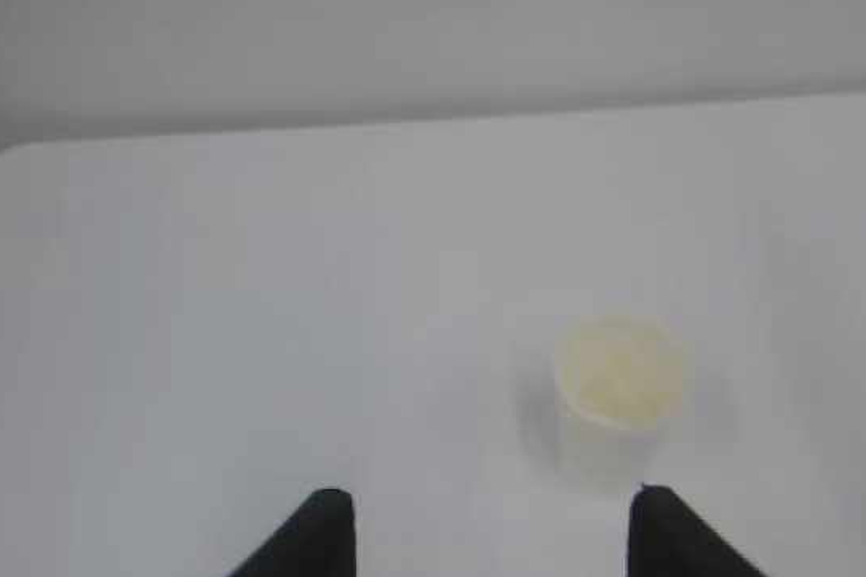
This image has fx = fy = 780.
The paper cup — how long is it? Round it. Based on the photo, the length of the paper cup is estimated at 9 cm.
width of the paper cup? Round it. The paper cup measures 6 cm across.
Find the depth of the paper cup. Round it. From the lens, the paper cup is about 40 cm away.
